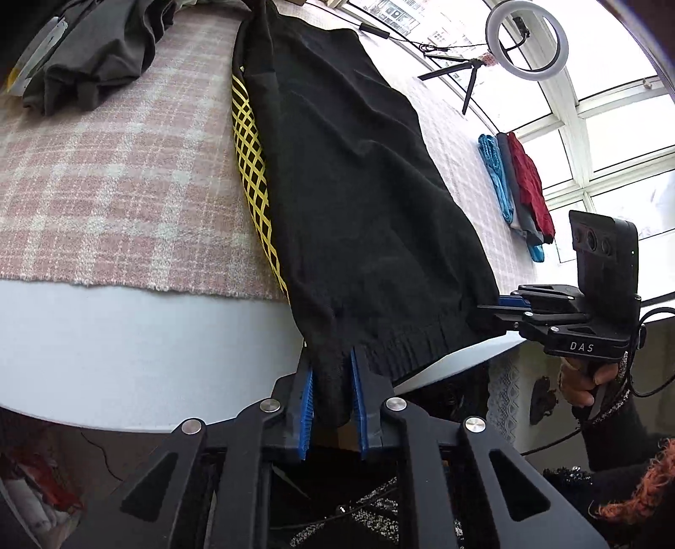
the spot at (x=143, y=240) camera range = 4.3 inches.
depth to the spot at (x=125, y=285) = 4.0 inches.
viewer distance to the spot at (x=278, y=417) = 2.7 inches.
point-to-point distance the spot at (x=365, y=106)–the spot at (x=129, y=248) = 8.9 inches.
